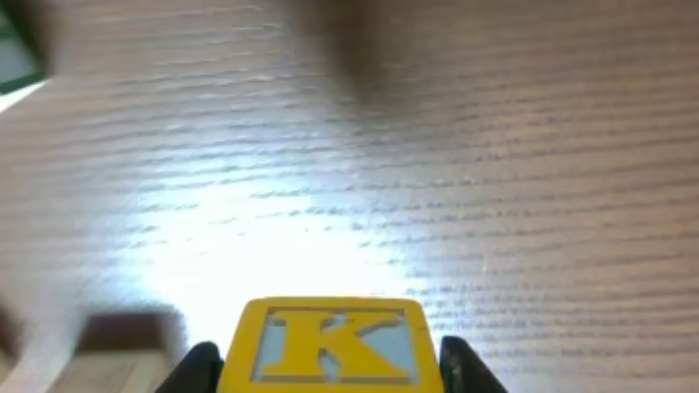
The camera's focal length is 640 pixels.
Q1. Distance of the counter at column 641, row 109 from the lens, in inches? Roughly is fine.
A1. 7

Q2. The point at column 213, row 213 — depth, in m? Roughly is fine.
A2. 0.18

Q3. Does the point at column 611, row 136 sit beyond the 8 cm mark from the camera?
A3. yes

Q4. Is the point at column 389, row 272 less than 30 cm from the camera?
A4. yes

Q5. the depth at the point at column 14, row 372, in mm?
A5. 191

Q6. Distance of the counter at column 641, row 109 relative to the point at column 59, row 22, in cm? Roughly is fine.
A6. 15

